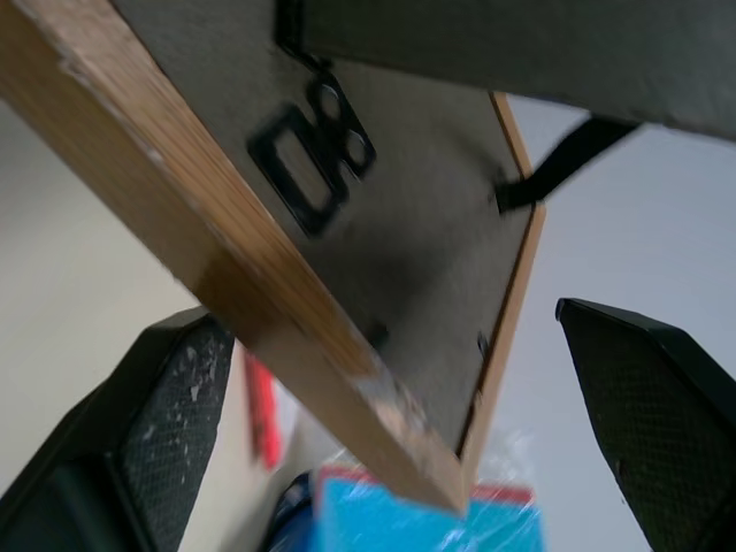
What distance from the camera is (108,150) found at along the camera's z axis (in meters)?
0.07

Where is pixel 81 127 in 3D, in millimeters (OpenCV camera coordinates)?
(-40, -21, 64)

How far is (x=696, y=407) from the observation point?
62mm

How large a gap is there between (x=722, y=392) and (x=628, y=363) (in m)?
0.01

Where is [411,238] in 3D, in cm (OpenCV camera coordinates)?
(1.4, -1.1, 13.1)

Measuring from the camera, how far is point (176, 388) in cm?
6.8

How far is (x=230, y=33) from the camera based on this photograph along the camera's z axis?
81mm

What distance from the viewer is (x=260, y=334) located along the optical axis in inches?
3.28

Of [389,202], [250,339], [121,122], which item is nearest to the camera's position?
[121,122]

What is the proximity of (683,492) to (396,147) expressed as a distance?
104 mm

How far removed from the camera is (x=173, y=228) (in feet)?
0.24

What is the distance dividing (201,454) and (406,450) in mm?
43

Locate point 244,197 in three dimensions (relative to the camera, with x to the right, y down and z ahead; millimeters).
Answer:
(-20, -13, 77)

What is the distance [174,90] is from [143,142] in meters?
0.01

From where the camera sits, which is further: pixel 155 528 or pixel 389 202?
pixel 389 202

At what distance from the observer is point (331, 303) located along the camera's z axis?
89 millimetres

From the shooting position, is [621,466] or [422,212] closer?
[621,466]

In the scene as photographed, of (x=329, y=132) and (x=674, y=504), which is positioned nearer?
(x=674, y=504)

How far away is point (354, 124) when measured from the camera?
0.12 metres

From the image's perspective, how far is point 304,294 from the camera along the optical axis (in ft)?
0.27

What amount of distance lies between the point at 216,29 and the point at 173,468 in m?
0.07

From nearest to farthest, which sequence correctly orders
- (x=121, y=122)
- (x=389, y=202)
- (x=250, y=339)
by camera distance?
(x=121, y=122) → (x=250, y=339) → (x=389, y=202)

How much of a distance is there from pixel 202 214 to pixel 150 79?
0.02 meters
